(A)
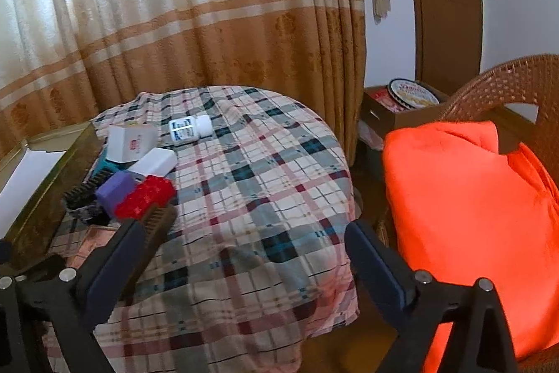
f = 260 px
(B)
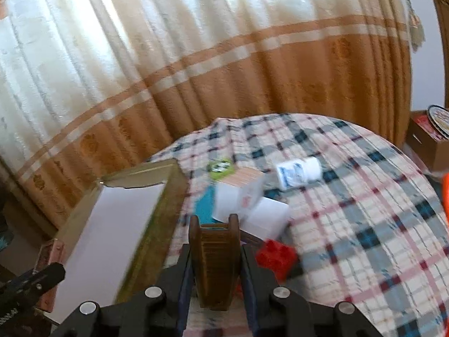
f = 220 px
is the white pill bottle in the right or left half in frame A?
left

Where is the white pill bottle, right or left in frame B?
right

